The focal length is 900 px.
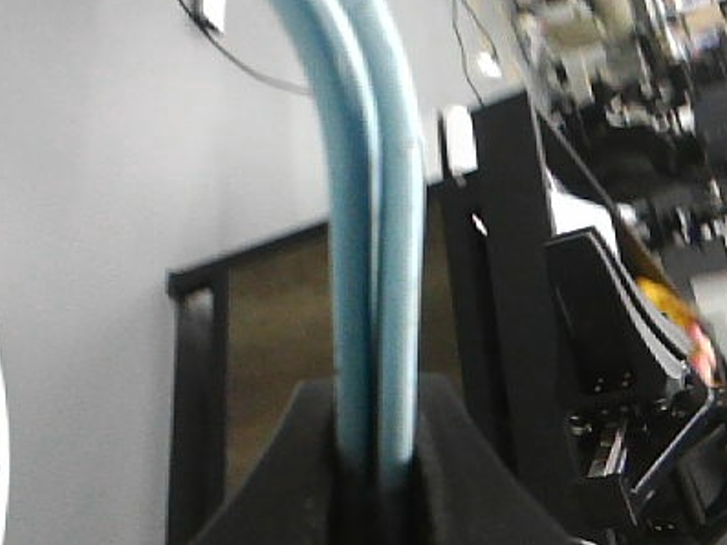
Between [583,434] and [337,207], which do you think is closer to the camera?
[337,207]

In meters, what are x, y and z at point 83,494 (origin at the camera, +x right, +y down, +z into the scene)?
(-0.405, 0.321, 1.343)

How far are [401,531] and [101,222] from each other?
150.3 cm

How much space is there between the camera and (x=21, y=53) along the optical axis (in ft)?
4.988

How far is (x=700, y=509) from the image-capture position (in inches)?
15.24

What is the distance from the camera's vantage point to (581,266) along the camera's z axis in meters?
0.394

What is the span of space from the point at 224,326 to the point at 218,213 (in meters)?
0.425

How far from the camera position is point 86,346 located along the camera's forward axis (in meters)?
1.424

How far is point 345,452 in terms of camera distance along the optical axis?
10.3 centimetres

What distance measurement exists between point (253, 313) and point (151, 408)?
24.1 centimetres

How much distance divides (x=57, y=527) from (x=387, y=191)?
1316 millimetres

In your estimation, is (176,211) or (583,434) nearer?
(583,434)

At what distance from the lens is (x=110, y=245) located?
1.542 metres

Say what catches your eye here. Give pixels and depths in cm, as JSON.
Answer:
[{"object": "handles", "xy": [361, 178], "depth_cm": 9.4}]

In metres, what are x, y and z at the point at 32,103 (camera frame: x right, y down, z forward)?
(-0.547, -0.280, 1.486)

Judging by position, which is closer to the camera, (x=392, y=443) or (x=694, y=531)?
(x=392, y=443)

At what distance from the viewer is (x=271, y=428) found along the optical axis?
5.035 feet

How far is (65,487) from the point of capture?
1.328 metres
